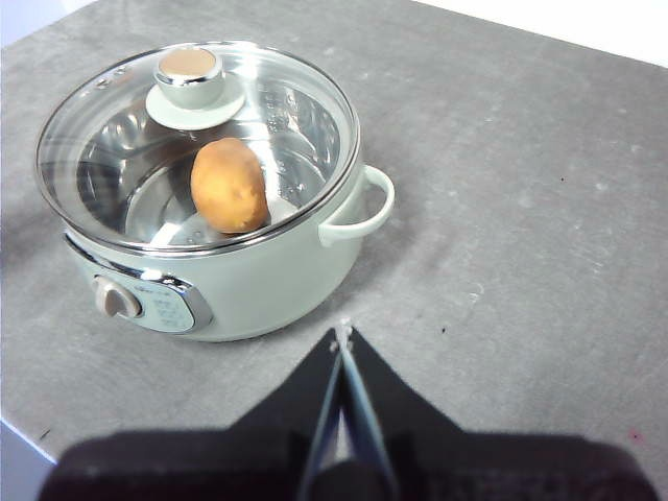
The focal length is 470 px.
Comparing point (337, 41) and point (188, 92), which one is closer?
point (188, 92)

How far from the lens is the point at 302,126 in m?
0.43

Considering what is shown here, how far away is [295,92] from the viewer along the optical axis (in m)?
0.42

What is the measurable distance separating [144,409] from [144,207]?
0.18 m

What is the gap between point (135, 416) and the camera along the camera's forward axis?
1.215ft

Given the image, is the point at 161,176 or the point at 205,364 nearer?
the point at 205,364

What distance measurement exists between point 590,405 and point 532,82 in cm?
43.6

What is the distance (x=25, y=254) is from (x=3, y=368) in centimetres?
12.6

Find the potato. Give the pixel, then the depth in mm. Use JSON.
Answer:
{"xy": [228, 185], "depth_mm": 383}

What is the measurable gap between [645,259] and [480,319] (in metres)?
0.18

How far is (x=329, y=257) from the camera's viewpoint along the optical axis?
361mm

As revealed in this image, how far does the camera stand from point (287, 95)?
426 mm

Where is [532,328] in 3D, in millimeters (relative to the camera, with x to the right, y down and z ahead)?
(166, 69, 411)

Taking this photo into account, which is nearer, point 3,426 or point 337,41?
point 3,426

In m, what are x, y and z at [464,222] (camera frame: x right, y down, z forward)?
(0.127, -0.027, 0.486)

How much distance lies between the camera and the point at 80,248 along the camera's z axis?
32.0cm

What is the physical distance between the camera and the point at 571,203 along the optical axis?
49.8cm

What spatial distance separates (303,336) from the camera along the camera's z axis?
411 mm
